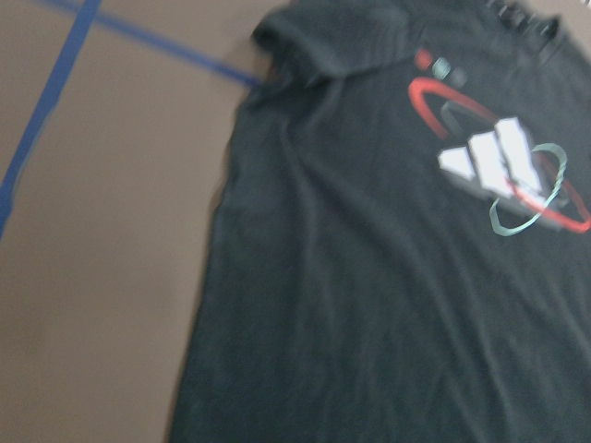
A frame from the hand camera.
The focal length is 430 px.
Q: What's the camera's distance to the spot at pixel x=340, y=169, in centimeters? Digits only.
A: 35.2
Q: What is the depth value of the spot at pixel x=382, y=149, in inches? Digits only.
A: 14.9
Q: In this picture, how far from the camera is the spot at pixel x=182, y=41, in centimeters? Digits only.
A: 33.0
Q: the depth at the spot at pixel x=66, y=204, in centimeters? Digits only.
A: 26.3
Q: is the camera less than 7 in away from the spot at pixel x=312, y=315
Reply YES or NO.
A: NO
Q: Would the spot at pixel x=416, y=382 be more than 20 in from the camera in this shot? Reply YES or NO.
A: NO
